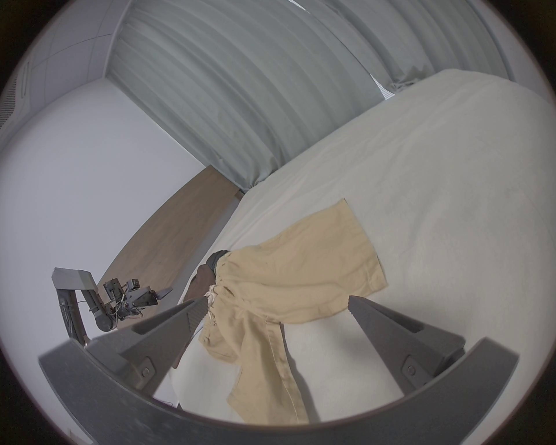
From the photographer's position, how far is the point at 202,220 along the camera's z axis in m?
1.128

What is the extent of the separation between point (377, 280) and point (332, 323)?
87 millimetres

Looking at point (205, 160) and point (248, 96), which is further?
point (205, 160)

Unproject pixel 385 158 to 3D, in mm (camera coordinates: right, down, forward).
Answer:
(283, -171, 325)

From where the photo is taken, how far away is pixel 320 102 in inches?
31.66

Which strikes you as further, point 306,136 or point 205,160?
point 205,160

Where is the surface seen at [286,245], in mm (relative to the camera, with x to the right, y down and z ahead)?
(23, 57, 378)

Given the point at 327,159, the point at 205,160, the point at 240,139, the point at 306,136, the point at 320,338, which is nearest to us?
the point at 320,338

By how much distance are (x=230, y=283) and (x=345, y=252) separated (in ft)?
0.923

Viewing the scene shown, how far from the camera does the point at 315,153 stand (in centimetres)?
79.1

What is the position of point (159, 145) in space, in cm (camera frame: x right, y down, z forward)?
(-113.5, -74.6, 110.5)

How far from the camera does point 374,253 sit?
0.659ft

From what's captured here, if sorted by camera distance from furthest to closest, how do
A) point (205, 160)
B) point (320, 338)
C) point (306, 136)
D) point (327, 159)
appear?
point (205, 160)
point (306, 136)
point (327, 159)
point (320, 338)

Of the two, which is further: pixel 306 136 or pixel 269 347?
pixel 306 136

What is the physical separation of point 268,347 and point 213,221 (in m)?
1.141

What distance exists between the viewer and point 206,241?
109.7 centimetres

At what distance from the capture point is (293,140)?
105.3 centimetres

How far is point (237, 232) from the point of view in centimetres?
79.6

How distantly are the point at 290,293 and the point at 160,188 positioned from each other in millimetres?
1319

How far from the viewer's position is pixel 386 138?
372mm

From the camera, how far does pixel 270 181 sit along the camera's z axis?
3.622ft

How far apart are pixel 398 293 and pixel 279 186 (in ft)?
2.460

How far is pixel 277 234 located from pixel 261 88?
1016 mm
